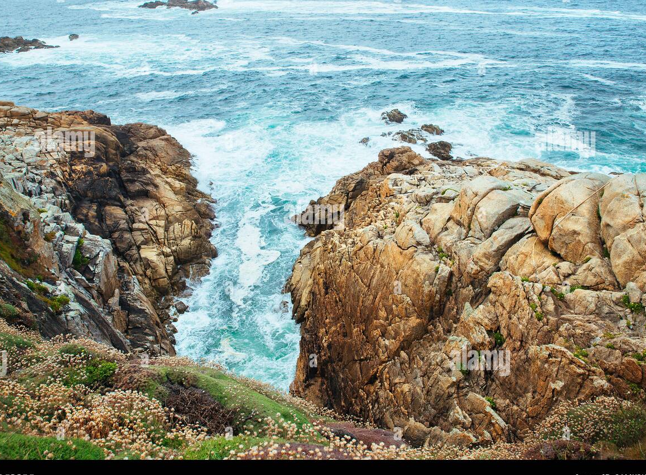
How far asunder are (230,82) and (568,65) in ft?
165

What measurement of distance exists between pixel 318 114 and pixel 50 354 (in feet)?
141

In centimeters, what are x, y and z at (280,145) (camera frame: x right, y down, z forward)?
(-457, -977, 4432)

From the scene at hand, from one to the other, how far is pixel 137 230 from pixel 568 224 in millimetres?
25016

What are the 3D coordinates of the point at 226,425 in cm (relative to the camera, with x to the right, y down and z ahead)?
(-267, 516, 1140)

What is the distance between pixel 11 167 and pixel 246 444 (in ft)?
79.2

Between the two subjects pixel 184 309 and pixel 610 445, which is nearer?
pixel 610 445

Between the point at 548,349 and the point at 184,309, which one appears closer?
the point at 548,349

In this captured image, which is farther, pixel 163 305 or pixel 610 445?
pixel 163 305

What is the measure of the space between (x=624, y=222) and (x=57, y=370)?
17.3 metres

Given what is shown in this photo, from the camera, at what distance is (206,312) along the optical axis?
2698cm

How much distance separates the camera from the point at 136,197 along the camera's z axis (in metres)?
30.9

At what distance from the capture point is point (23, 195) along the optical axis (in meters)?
22.6

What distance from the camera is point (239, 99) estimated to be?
56162mm

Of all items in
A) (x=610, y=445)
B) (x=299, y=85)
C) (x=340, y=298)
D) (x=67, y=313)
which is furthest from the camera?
(x=299, y=85)

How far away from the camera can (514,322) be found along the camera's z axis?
14.0m

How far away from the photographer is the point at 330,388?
2069 cm

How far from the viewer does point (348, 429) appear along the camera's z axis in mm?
12856

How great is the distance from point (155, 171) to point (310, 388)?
22920mm

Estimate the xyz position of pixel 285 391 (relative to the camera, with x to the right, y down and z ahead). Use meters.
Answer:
(-2.01, 8.20, 22.24)

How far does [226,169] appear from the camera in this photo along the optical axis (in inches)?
1579

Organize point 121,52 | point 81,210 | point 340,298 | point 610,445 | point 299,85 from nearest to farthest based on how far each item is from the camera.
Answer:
1. point 610,445
2. point 340,298
3. point 81,210
4. point 299,85
5. point 121,52

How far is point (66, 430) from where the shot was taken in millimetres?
8926
